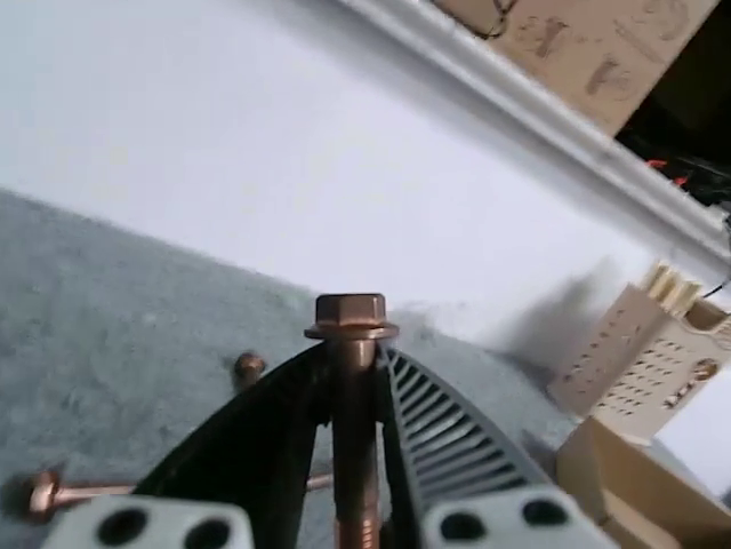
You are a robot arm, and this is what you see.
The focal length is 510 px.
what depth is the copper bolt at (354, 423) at 4.4 in
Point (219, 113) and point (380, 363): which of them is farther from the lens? point (219, 113)
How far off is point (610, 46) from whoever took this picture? 20.0 in
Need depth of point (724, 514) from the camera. 17.2 in
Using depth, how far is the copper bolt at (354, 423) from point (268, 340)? 11.4 in
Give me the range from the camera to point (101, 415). 9.9 in
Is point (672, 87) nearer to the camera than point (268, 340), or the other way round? point (268, 340)
